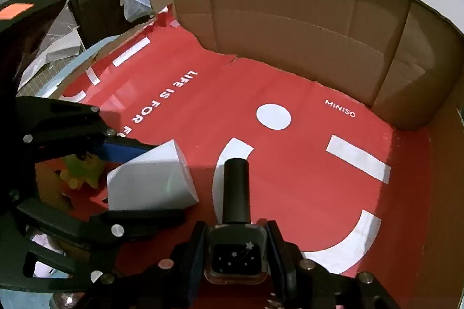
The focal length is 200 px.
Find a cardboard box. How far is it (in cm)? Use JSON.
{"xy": [330, 25], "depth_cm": 13.4}
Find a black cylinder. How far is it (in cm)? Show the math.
Position in the image: (237, 212)
Endpoints: (223, 190), (249, 190)
Size in pixels = 249 - 223 = 26 px
True size ≈ 1.6 cm
Distance from the camera = focal length × true size / size in pixels = 200 × 1.6 / 26 = 12.3 cm
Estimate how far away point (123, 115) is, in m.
0.191
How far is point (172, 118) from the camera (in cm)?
18.2
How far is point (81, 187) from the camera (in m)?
0.143
